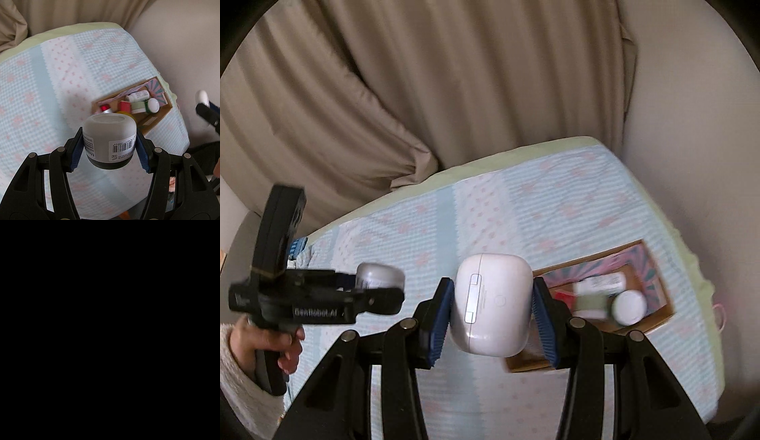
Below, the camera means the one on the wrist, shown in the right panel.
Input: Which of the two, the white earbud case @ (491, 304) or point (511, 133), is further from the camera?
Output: point (511, 133)
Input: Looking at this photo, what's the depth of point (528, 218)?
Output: 54.4 cm
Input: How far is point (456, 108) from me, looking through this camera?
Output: 64.3 cm
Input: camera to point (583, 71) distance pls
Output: 53.5 cm
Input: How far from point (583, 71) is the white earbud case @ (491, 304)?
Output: 83.3 cm
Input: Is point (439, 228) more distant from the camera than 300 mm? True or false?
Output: true
